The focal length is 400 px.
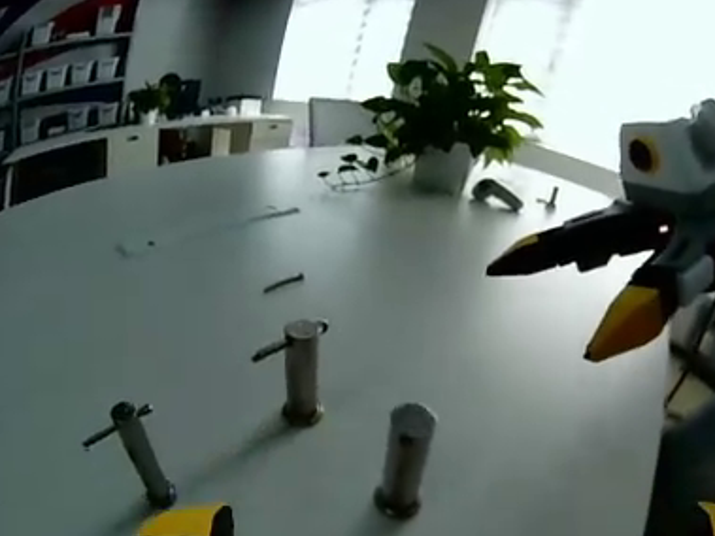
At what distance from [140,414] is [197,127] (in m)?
3.805

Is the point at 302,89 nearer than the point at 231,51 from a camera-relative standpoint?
Yes

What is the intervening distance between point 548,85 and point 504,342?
2433 mm

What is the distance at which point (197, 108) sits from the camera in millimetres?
3198

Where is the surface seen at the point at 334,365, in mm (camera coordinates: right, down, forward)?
(-18, 71, 292)

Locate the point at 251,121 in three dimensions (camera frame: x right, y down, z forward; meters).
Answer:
(-0.875, -1.158, 2.951)

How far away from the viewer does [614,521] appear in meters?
0.162

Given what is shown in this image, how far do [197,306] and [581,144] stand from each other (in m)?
2.435

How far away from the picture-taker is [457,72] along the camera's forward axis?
2.737 feet

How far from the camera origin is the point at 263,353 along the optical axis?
0.202 meters

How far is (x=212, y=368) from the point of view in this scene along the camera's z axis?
0.905ft

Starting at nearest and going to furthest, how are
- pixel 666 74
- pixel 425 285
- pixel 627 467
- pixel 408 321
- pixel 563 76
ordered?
pixel 627 467, pixel 408 321, pixel 425 285, pixel 666 74, pixel 563 76

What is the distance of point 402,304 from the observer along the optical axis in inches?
15.25

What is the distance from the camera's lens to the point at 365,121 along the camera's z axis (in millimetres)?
1821

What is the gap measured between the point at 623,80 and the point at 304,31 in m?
3.010

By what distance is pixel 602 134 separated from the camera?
2.000 metres

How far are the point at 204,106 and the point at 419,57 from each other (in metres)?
1.932

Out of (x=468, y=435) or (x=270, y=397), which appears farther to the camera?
(x=270, y=397)

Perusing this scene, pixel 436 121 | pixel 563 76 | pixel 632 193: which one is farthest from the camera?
pixel 563 76

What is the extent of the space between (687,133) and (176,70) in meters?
5.403

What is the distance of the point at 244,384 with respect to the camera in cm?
26.4

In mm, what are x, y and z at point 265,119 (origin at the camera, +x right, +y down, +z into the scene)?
(-781, -1185, 3001)
